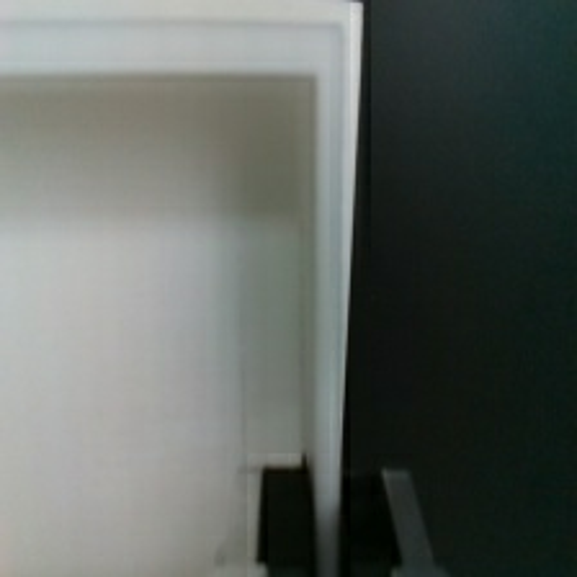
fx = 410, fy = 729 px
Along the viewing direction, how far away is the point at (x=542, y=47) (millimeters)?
Roughly 188mm
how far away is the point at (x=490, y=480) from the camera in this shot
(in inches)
Roughly 8in
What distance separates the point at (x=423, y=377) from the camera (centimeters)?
Roughly 20cm
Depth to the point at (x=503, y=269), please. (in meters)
Roughly 0.20m
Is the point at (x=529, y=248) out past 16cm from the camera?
Yes
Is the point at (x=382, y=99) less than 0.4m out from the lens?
Yes
